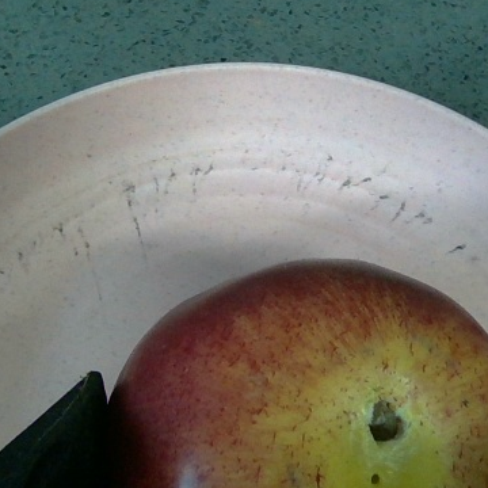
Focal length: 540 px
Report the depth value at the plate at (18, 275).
6.0 in or so.
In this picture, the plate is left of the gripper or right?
left
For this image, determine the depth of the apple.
Its depth is about 2.9 in.
